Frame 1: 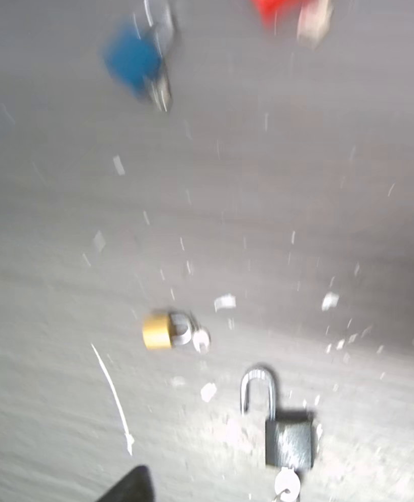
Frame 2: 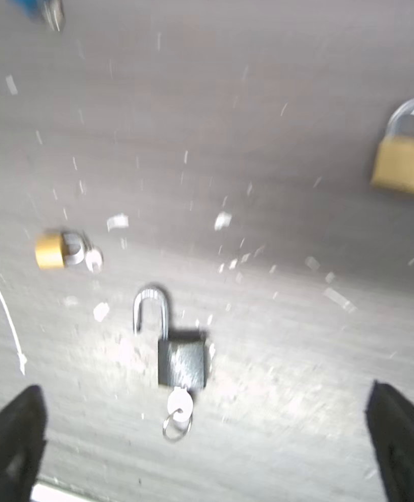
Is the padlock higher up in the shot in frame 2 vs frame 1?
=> yes
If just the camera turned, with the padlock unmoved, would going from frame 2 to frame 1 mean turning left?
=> yes
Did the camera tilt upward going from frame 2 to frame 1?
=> yes
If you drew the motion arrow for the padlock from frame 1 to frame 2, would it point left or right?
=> left
